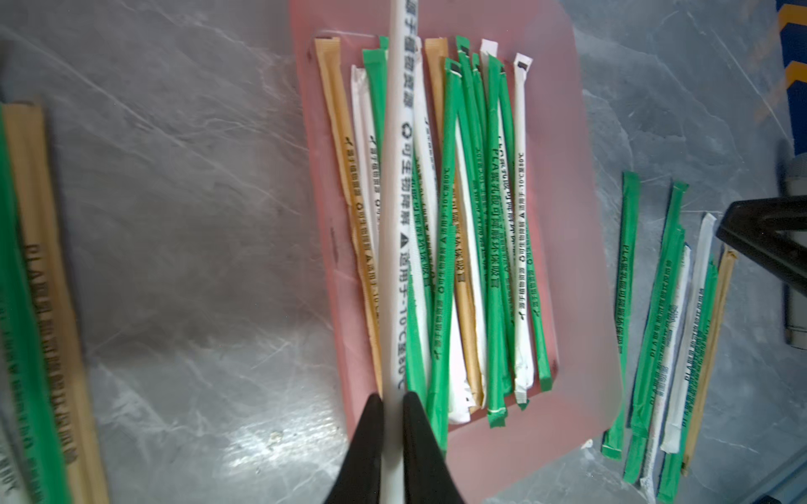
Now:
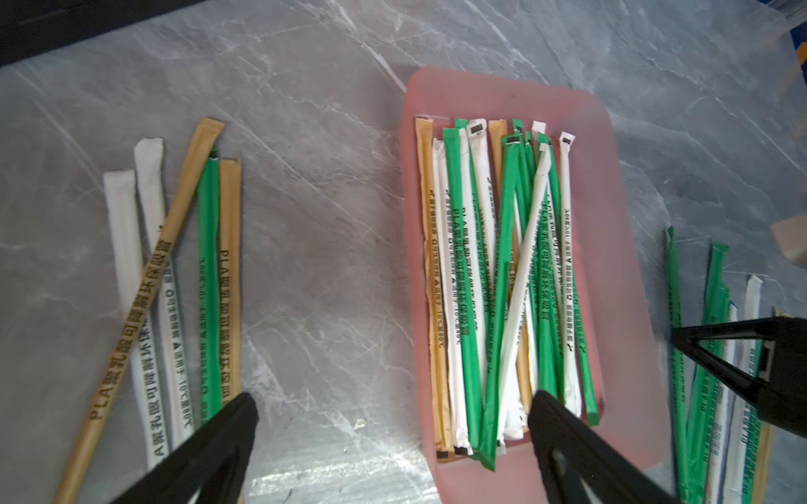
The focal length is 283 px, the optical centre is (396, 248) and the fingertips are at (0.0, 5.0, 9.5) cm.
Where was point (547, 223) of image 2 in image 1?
[498, 172]
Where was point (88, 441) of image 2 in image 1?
out of view
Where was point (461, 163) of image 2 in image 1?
[390, 97]
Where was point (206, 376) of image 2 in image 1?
[28, 425]
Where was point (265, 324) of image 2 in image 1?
[122, 338]
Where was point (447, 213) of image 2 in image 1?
[373, 168]
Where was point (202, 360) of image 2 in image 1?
[17, 403]
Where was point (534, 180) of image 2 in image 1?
[484, 118]
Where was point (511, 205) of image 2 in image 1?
[455, 151]
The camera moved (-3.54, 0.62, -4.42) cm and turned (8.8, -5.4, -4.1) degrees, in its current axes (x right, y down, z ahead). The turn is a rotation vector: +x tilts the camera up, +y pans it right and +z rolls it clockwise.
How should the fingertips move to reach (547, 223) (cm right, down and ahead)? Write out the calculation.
In image 1: (498, 172)
Lens distortion: small
With the camera's turn undone = (498, 172) rotated by (-8.8, 5.4, 4.1) degrees = (530, 223)
Parallax in x = 530 - 547 = -17 px
Pixels from centre = 530 - 396 = 134 px
Depth = (focal length × move right - pixels from centre × move ahead) / parallax = (283 × (-3.54) - 134 × (-4.42)) / (-17) = (-1001.82 - (-592.28)) / (-17) = -409.54 / (-17) = 24.1 cm
Right of the camera = (x - centre x) × depth / focal length = (547 - 396) × 24.1 / 283 = 12.9 cm
Down from the camera = (y - centre y) × depth / focal length = (223 - 248) × 24.1 / 283 = -2.1 cm
From the fingertips = (right, down, depth) - fingertips = (12.9, -2.1, 24.1) - (0.0, 5.0, 9.5) = (12.9, -7.1, 14.6) cm
Between the fingers? no
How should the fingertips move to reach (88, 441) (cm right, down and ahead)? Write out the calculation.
In image 1: out of view, so can't triangulate
Estimated depth ≈ 14.2 cm
Right of the camera ≈ -15.6 cm
Down from the camera ≈ 9.2 cm
From the fingertips = (right, down, depth) - fingertips = (-15.6, 9.2, 14.2) - (0.0, 5.0, 9.5) = (-15.6, 4.2, 4.7) cm
Between the fingers? no
